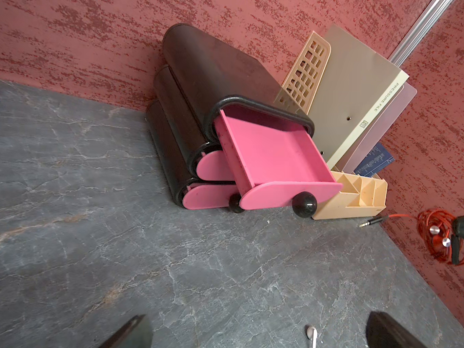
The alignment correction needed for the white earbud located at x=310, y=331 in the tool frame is 7 cm right and 22 cm down.
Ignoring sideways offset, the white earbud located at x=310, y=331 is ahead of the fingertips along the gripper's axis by 14 cm.
